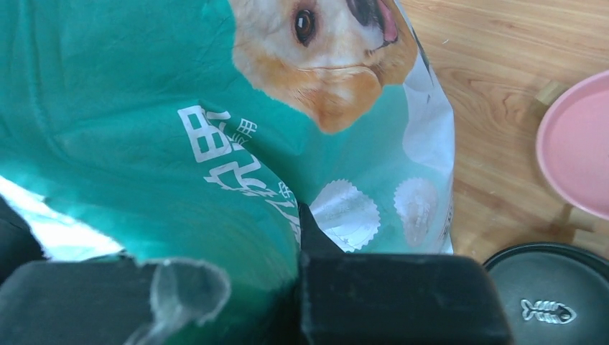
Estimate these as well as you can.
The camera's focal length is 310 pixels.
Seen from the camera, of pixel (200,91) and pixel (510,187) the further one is pixel (510,187).
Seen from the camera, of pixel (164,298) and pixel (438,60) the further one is pixel (438,60).
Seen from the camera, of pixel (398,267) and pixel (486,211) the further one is pixel (486,211).
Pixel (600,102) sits 270 mm from the camera.
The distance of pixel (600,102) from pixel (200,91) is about 343 mm.
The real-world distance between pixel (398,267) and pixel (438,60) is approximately 388 mm.
